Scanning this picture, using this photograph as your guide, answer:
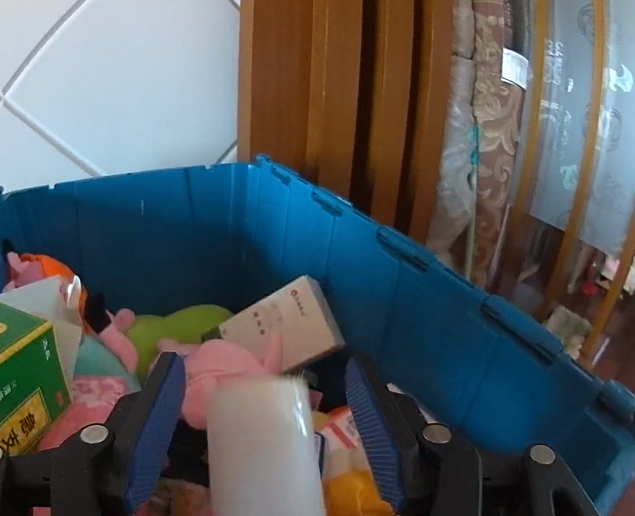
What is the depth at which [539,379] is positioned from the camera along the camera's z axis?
182 millimetres

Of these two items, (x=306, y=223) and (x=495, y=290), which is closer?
(x=306, y=223)

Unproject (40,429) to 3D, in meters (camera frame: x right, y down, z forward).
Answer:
(-0.130, 0.084, 0.129)

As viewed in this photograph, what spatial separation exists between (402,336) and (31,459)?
263 millimetres

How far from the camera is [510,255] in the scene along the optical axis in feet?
3.891

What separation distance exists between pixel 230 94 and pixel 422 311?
0.567 meters

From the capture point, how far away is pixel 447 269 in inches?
9.89

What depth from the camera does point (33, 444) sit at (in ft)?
0.402

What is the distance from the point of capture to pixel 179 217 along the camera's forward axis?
19.90 inches

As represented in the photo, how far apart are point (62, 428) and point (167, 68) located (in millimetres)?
610

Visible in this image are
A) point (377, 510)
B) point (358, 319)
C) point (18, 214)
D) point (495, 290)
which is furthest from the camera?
point (495, 290)

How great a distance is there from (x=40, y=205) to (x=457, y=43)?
946 mm

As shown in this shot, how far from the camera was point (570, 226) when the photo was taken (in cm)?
97.3

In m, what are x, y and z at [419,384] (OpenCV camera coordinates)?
(0.079, 0.095, 0.268)

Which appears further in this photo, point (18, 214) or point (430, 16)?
point (430, 16)

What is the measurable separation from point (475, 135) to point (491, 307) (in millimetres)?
812

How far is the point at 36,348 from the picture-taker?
0.132 m

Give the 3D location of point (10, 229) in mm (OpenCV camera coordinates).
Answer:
(-384, -38, 357)

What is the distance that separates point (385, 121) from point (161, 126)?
42.5 cm

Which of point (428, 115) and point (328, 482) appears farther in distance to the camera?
point (428, 115)

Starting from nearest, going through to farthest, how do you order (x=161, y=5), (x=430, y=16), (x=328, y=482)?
1. (x=328, y=482)
2. (x=161, y=5)
3. (x=430, y=16)

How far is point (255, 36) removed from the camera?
528 millimetres

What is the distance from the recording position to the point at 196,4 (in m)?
0.535
